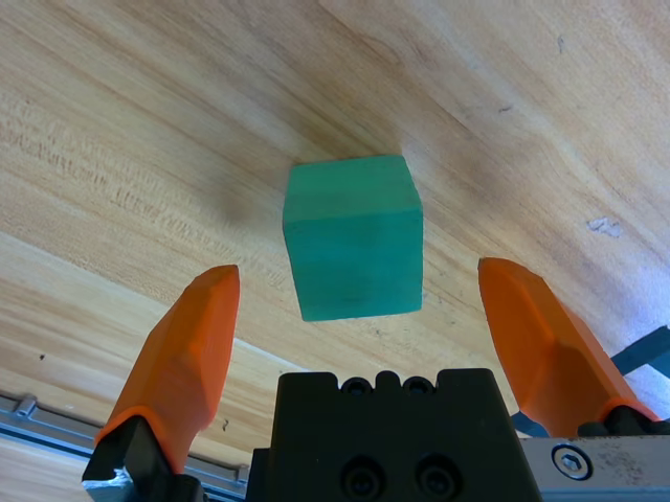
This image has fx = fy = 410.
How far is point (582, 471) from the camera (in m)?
0.065
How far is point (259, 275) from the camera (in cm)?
17.9
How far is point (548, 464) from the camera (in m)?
0.066
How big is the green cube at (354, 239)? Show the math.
Actual size ≈ 5.5 cm
Opposite edges: (347, 159), (361, 317)
Size in pixels = √((361 − 347)² + (317 − 159)²) = 159 px
